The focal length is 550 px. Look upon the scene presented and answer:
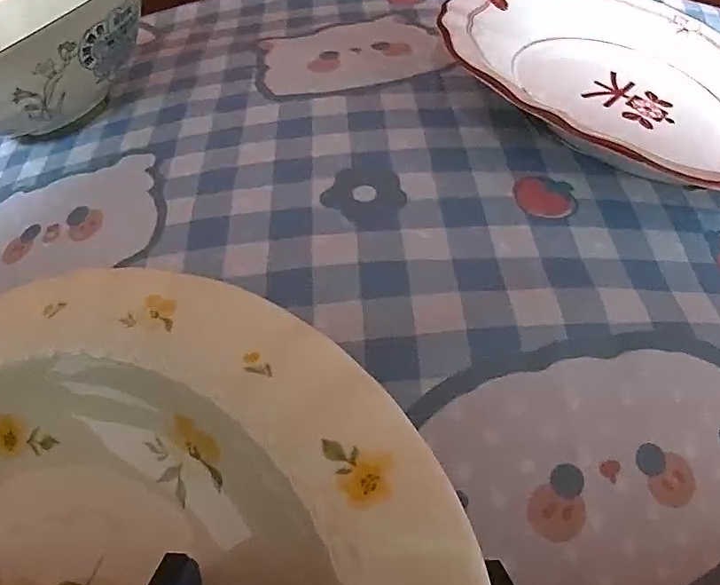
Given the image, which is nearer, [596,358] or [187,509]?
[187,509]

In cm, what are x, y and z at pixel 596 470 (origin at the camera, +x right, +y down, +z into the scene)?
(6.2, 4.3, 12.6)

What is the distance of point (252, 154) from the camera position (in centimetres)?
21.0

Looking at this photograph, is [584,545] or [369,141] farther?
[369,141]

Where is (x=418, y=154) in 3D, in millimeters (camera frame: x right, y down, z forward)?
(22, -53, 203)

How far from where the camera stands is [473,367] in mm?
147

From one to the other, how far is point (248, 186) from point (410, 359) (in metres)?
0.094

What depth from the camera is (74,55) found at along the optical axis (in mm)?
194

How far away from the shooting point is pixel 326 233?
18.0cm

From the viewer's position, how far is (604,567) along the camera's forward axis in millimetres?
111

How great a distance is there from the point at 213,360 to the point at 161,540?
0.044 m

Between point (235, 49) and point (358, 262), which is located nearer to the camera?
point (358, 262)

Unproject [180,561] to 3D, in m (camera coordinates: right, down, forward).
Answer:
(-0.036, 0.052, 0.094)

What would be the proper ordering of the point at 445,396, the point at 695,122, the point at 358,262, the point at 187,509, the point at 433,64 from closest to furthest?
the point at 187,509 < the point at 445,396 < the point at 358,262 < the point at 695,122 < the point at 433,64

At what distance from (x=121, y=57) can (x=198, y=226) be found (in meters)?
0.112

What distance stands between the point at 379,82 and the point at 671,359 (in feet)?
0.553

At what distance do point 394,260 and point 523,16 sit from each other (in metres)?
0.162

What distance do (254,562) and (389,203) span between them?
126 mm

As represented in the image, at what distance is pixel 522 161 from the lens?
0.199 meters

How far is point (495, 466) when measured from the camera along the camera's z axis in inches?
5.08

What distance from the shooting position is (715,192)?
0.628 ft

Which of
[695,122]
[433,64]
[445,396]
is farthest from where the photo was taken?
[433,64]

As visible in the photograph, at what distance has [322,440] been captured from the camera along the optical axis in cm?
9.9
